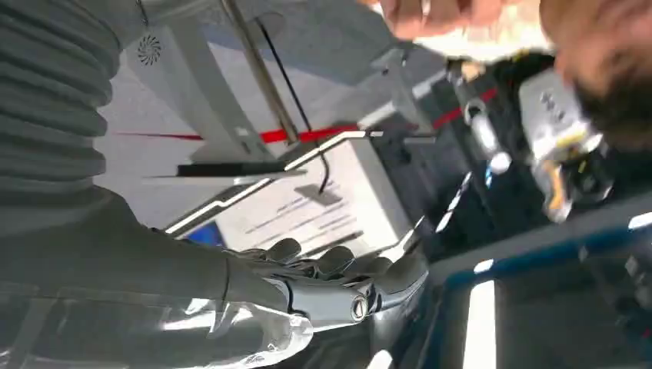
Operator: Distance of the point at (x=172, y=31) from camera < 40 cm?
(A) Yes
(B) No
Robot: B
